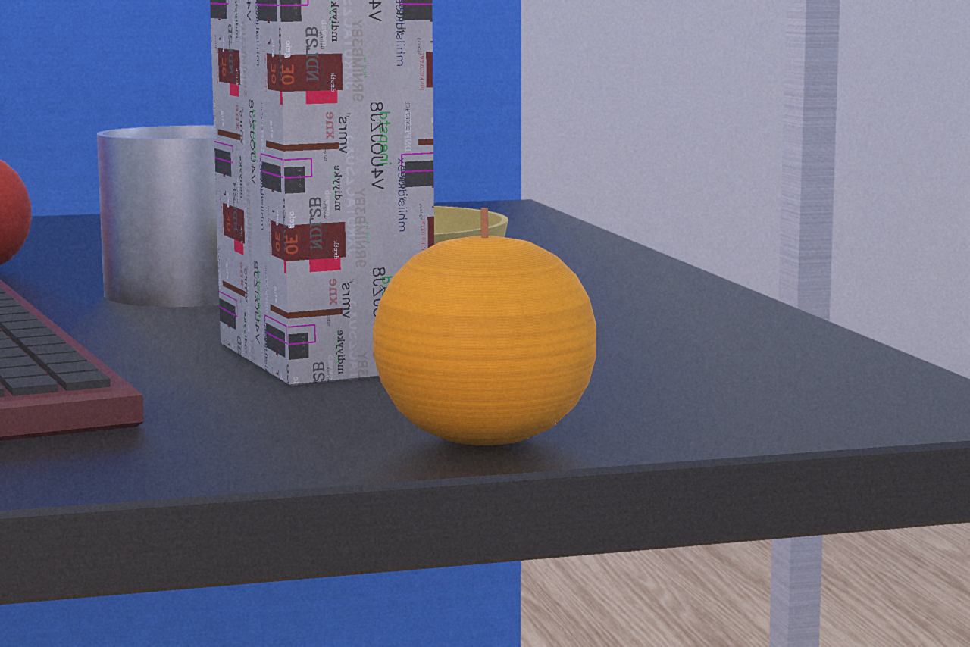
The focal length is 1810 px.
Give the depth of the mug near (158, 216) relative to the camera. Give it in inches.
Roughly 35.1 in.
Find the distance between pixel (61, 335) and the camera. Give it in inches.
Close to 29.7 in.
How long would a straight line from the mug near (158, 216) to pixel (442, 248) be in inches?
I'd say 12.4 in.
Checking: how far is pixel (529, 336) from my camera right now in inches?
Roughly 23.3 in from the viewpoint.
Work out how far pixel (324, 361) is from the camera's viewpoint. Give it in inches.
Its depth is about 28.6 in.
